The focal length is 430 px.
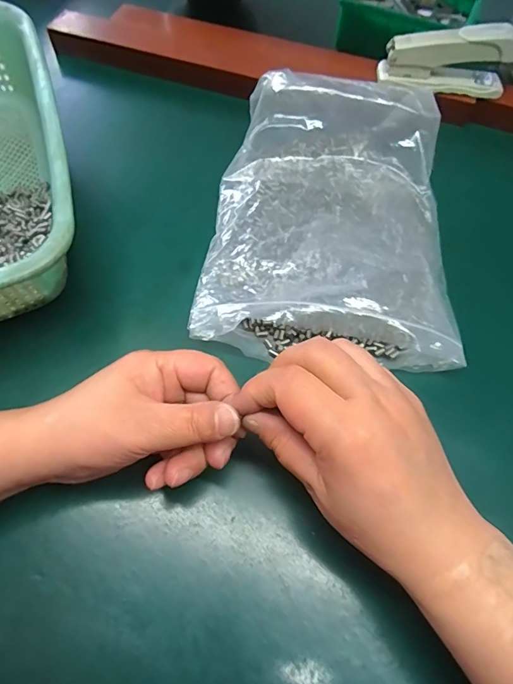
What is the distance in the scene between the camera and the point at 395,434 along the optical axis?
0.184 m

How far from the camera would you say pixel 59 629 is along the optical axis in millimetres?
222

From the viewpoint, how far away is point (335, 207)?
377mm

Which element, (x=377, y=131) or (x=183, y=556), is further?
(x=377, y=131)

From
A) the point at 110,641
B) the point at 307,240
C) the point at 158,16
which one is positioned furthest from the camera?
the point at 158,16

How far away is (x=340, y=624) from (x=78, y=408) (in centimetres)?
18.0

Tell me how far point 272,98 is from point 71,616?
386 mm

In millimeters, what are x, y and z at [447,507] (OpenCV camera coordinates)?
(85, 73, 189)

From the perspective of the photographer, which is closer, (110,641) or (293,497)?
(110,641)

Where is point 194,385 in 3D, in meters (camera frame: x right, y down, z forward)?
(-0.035, 0.024, 0.240)

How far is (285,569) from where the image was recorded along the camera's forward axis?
9.50 inches

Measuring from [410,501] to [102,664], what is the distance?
17.4 cm

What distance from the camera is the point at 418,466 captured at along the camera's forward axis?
188 mm

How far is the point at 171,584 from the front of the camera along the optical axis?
0.234 m

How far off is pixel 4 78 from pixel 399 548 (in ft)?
1.623

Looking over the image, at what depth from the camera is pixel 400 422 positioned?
0.619 feet

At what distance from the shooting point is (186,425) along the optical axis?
214 millimetres

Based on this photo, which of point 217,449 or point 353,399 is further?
point 217,449

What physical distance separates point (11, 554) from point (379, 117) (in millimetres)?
421

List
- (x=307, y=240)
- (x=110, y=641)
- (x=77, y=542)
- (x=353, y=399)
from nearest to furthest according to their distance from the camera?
1. (x=353, y=399)
2. (x=110, y=641)
3. (x=77, y=542)
4. (x=307, y=240)

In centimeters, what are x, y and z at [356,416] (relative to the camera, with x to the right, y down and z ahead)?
(4.3, 3.2, 18.6)

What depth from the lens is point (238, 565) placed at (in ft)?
0.792

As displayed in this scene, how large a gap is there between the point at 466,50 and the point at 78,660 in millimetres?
555
